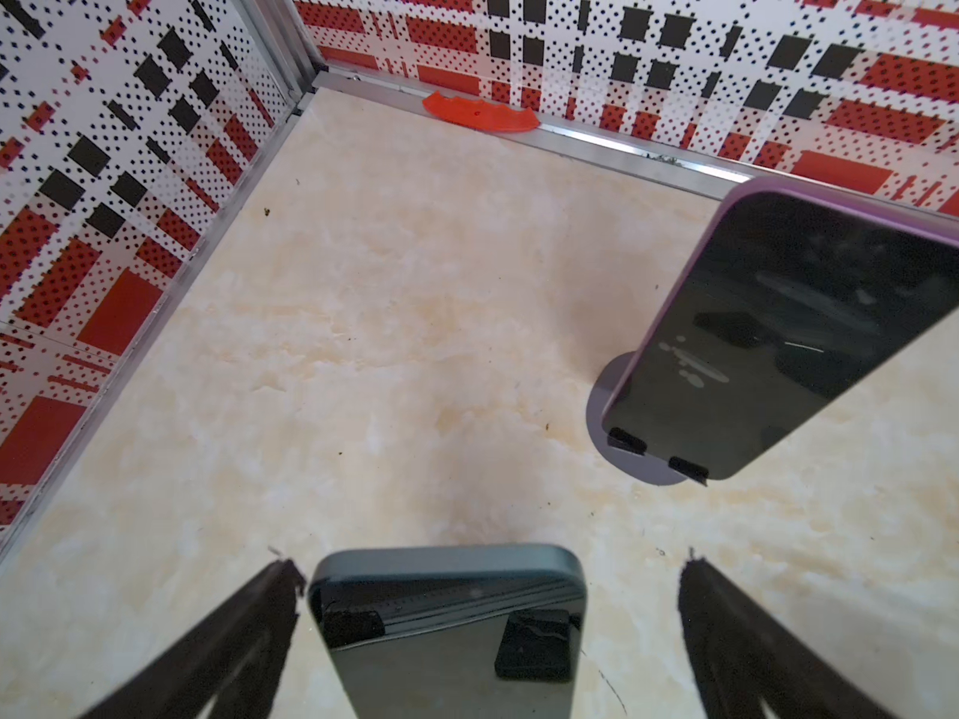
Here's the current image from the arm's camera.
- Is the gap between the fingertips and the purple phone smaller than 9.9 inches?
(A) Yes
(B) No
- (A)
